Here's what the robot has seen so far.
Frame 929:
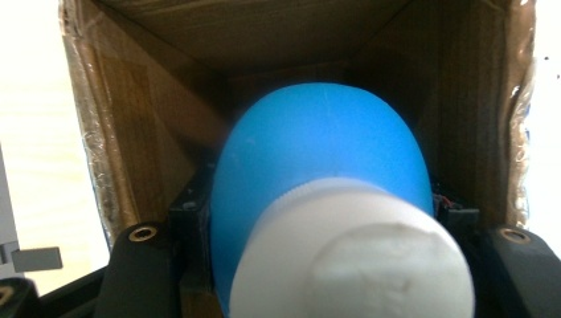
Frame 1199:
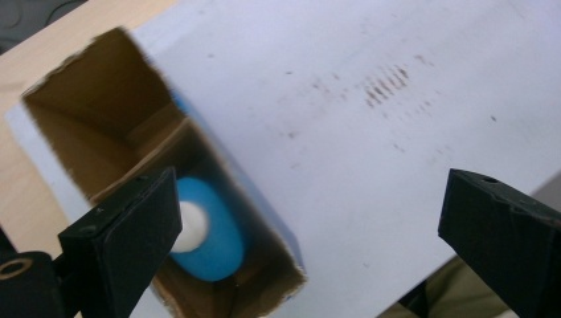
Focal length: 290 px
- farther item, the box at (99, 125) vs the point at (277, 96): The point at (277, 96).
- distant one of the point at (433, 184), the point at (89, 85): The point at (433, 184).
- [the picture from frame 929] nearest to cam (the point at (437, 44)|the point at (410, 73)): The point at (437, 44).
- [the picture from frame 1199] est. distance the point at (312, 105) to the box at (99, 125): 261 millimetres.
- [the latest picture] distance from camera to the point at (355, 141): 391 millimetres.
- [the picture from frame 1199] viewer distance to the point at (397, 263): 379 millimetres.
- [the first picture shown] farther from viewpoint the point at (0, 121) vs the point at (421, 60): The point at (0, 121).
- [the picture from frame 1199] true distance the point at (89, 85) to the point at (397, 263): 409 millimetres.
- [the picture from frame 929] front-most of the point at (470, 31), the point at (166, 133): The point at (470, 31).
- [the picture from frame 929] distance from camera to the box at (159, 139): 96 millimetres.
